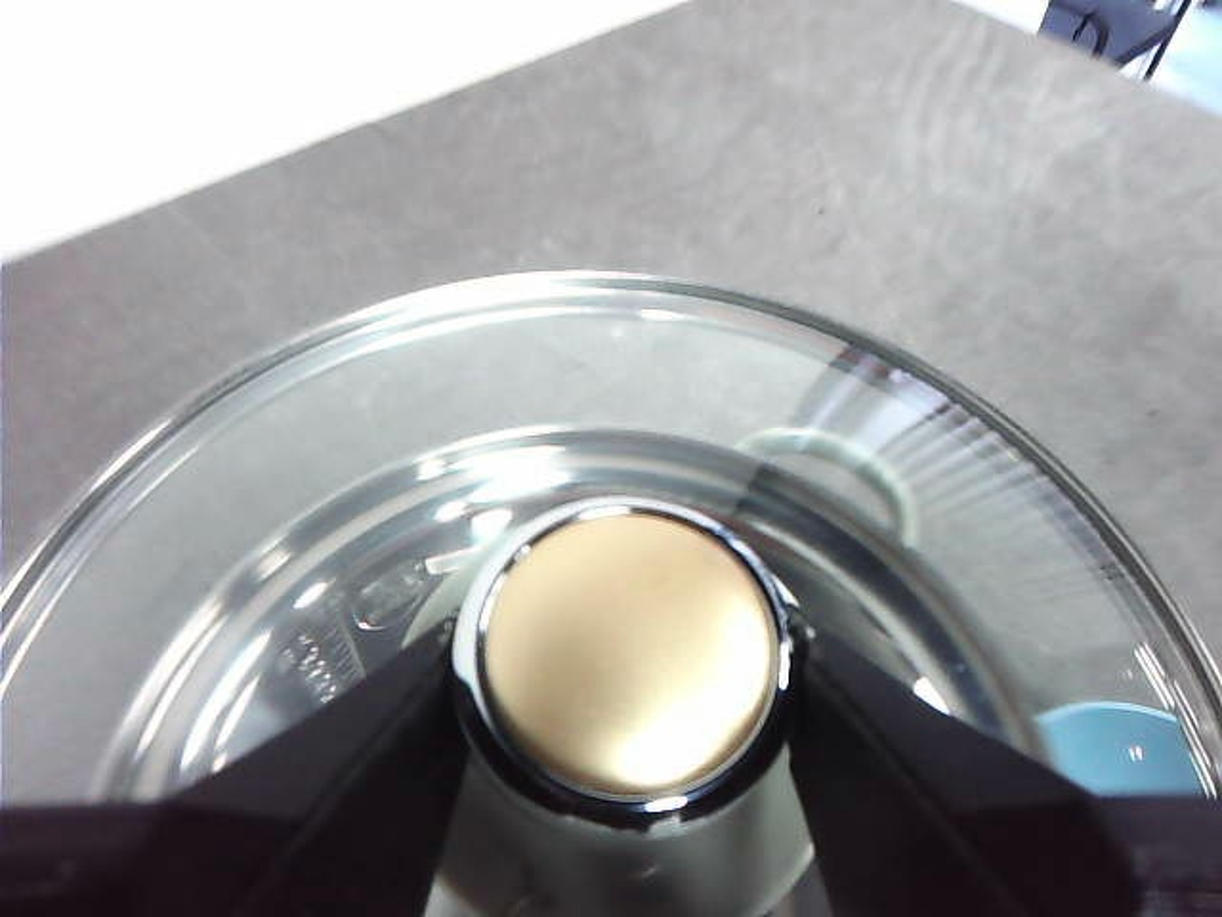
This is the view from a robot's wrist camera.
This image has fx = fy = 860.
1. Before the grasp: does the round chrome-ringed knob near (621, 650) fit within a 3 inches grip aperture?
Yes
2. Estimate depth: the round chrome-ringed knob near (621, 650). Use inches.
4.0 inches
